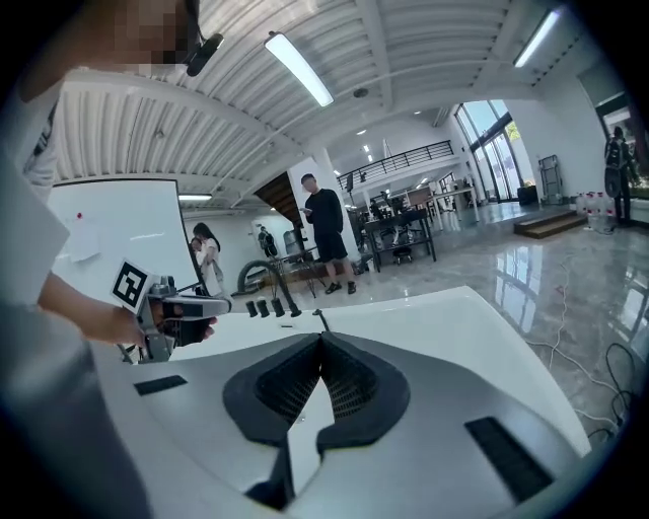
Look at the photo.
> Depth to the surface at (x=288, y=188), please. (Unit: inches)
Roughly 166.3 in.
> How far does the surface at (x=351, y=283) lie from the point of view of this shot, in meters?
Roughly 2.217 m.
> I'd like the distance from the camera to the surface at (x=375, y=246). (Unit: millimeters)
Roughly 2607 mm.
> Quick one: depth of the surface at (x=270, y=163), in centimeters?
Roughly 322.0 cm.
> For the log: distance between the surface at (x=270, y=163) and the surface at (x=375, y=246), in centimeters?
Roughly 303.9 cm.
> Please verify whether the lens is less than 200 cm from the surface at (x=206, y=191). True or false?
False.
